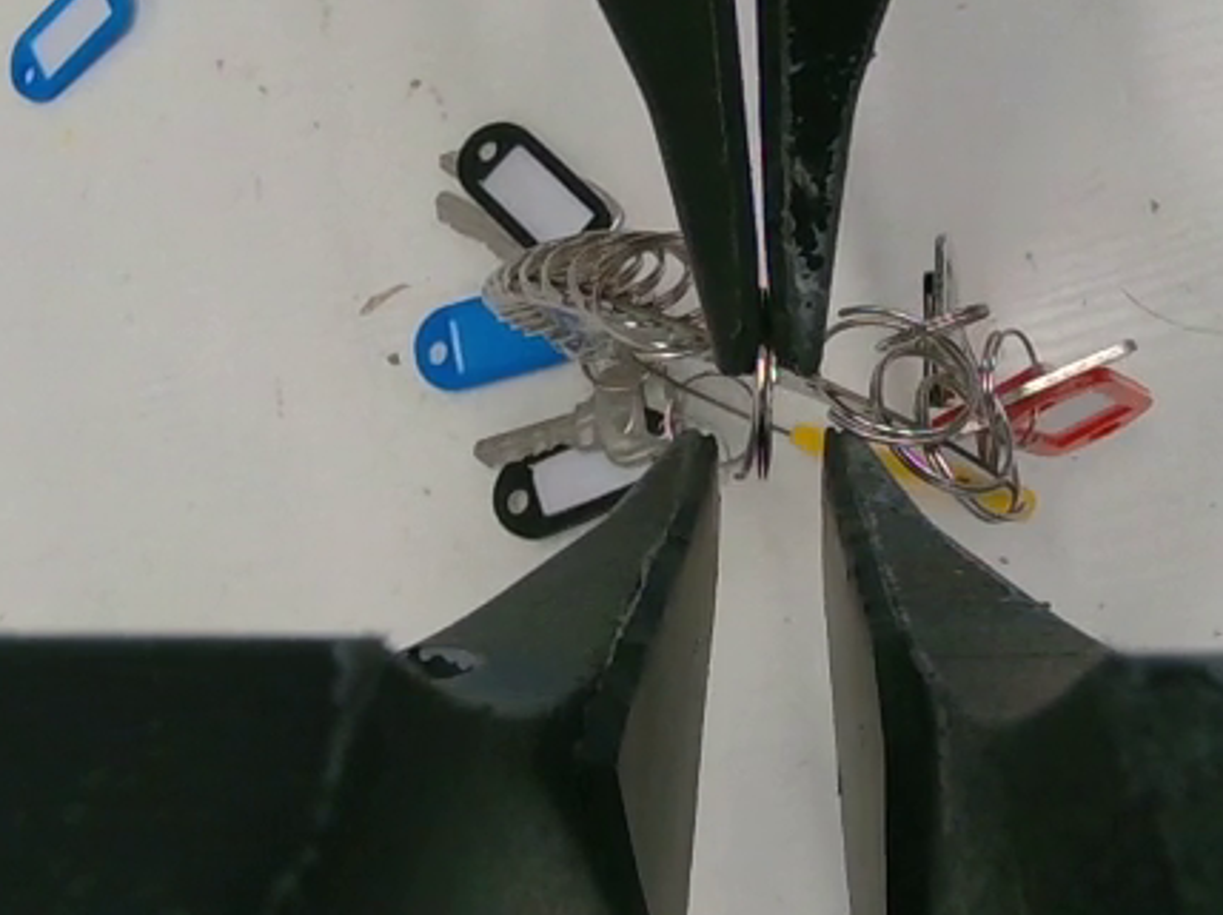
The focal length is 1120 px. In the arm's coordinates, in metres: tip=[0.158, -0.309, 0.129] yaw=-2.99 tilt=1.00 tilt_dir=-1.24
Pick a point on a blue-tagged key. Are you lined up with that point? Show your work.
Blue-tagged key: at (466, 349)
Going straight down, the gripper lands at: (907, 445)
Gap right in the image ≈ -0.111 m
Gap up in the image ≈ 0.023 m
Image right, in the arm's axes = (cos(yaw), sin(yaw)) = (cos(-2.99), sin(-2.99)) = (-0.989, -0.151)
Image up, in the arm's axes = (-sin(yaw), cos(yaw)) = (0.151, -0.989)
Move = gap right × image right + gap up × image up = -0.111 × (-0.989, -0.151) + 0.023 × (0.151, -0.989) = (0.113, -0.006) m
Target = tip + move = (0.158, -0.309) + (0.113, -0.006) = (0.271, -0.315) m
Distance to move = √(0.113² + (-0.006)²) = 0.113 m
Lined up (within 0.02 m)? 0.113 ≥ 0.02, so no
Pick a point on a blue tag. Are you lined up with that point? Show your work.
Blue tag: at (84, 21)
Going straight down, the gripper lands at: (907, 445)
Gap right in the image ≈ -0.238 m
Gap up in the image ≈ 0.120 m
Image right, in the arm's axes = (cos(yaw), sin(yaw)) = (cos(-2.99), sin(-2.99)) = (-0.989, -0.151)
Image up, in the arm's axes = (-sin(yaw), cos(yaw)) = (0.151, -0.989)
Move = gap right × image right + gap up × image up = -0.238 × (-0.989, -0.151) + 0.120 × (0.151, -0.989) = (0.254, -0.083) m
Target = tip + move = (0.158, -0.309) + (0.254, -0.083) = (0.412, -0.392) m
Distance to move = √(0.254² + (-0.083)²) = 0.267 m
Lined up (within 0.02 m)? 0.267 ≥ 0.02, so no
